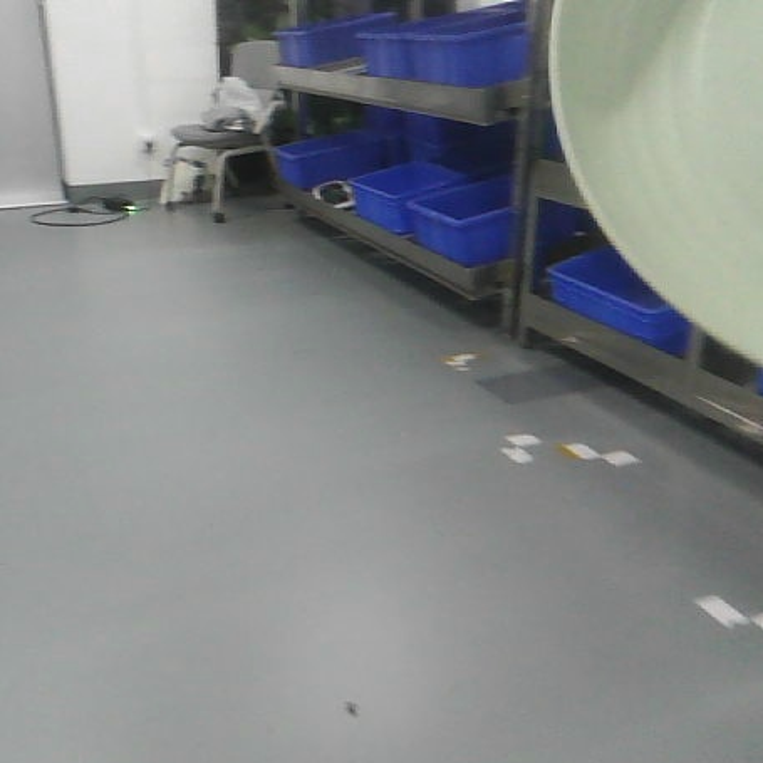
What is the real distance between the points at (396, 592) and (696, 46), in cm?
134.9
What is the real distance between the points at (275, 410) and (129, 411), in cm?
38.5
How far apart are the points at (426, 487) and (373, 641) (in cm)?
52.9
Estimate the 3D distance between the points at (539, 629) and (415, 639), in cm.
21.6
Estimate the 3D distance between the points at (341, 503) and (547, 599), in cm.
48.6
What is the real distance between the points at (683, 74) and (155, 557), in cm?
148.9
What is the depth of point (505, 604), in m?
1.488
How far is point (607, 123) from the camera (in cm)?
24.6
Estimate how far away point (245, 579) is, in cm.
155.5
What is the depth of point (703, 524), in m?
1.702
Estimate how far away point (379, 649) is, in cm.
138.8
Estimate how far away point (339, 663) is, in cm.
134.4
